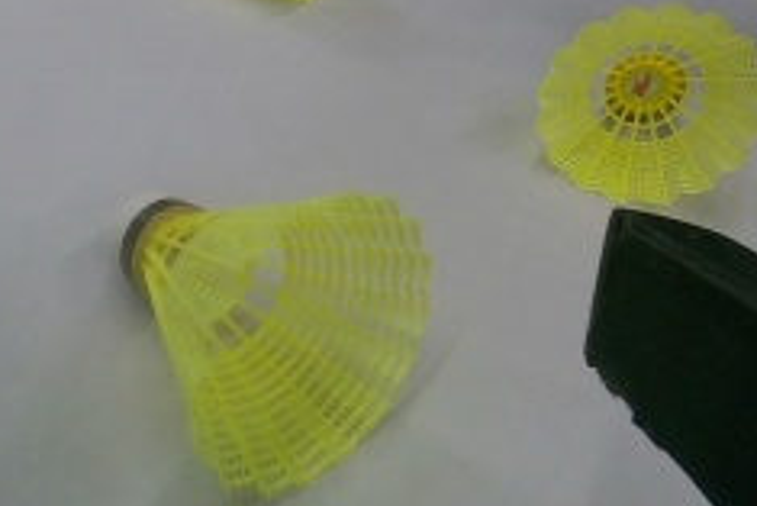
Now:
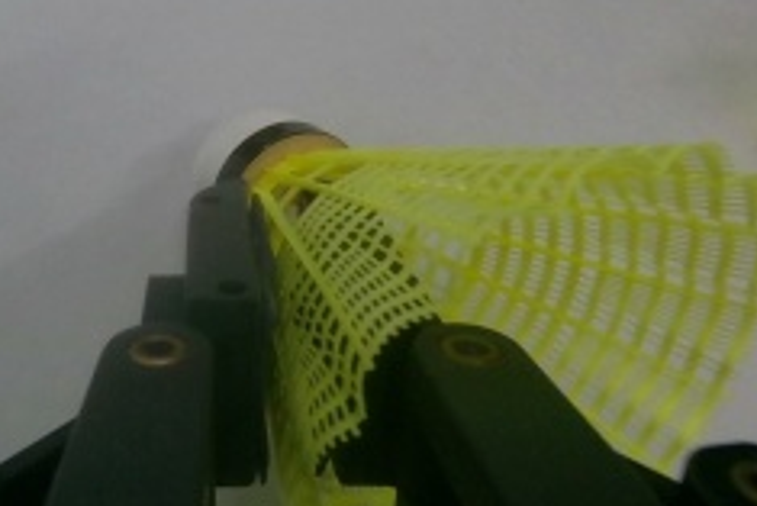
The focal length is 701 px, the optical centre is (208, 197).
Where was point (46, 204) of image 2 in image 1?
[34, 297]
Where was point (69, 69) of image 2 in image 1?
[33, 212]
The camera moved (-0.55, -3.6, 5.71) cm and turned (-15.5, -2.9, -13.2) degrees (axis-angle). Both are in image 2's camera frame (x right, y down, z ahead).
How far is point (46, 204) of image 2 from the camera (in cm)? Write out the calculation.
In image 1: (34, 297)
Lens distortion: small
Without the rotation = (34, 297) rotated by (15.5, 2.9, 13.2) degrees = (74, 70)
Parallax in y = 70 - 204 = -134 px
Pixels from centre = 70 - 197 = -127 px
Depth = (focal length * move down - pixels from centre * move ahead) / parallax = (701 * (-3.6) - (-127) * 5.71) / (-134) = (-2523.6 - (-725.17)) / (-134) = -1798.43 / (-134) = 13.4 cm
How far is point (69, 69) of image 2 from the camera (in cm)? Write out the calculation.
In image 1: (33, 212)
Lens distortion: small
Without the rotation = (33, 212) rotated by (15.5, 2.9, 13.2) degrees = (88, -17)
Parallax in y = -17 - 69 = -86 px
Pixels from centre = -17 - 197 = -214 px
Depth = (focal length * move down - pixels from centre * move ahead) / parallax = (701 * (-3.6) - (-214) * 5.71) / (-86) = (-2523.6 - (-1221.94)) / (-86) = -1301.66 / (-86) = 15.1 cm
